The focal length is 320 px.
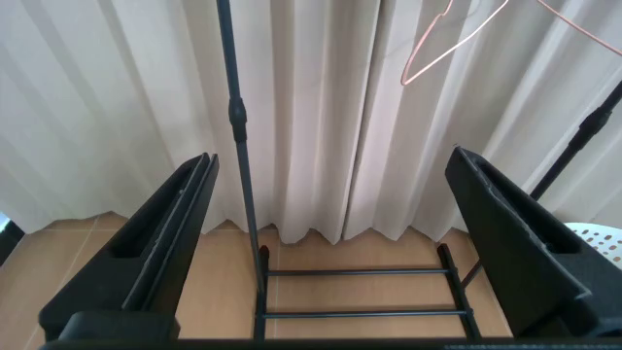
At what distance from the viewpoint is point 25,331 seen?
1.107 m

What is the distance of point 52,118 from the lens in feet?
3.242

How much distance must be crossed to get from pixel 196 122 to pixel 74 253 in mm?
893

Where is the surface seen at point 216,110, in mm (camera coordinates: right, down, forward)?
(-267, -191, 926)

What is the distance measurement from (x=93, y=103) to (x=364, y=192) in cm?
91.8

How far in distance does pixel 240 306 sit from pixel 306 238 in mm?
394

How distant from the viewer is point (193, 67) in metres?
0.852

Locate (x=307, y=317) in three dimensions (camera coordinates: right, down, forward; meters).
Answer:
(-0.002, 0.520, 1.163)

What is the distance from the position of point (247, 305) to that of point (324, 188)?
527mm

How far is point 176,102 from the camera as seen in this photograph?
3.007ft

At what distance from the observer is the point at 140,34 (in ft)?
2.485

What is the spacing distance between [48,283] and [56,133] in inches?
24.73

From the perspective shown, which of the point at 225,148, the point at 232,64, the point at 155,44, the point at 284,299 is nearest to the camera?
the point at 232,64

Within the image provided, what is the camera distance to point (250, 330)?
112.6 cm

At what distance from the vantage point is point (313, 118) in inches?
37.81

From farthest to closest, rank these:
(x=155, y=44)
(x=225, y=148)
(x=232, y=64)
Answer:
(x=225, y=148) > (x=155, y=44) > (x=232, y=64)

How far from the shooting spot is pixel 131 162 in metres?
1.098

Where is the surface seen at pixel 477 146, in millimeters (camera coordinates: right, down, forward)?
(543, -94, 1015)

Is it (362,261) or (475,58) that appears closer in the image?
(475,58)

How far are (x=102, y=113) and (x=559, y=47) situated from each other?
132.5cm

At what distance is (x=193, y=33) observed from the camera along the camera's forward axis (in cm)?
77.1

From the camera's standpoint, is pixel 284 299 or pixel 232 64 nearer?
pixel 232 64

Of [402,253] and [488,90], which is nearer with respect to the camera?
[488,90]
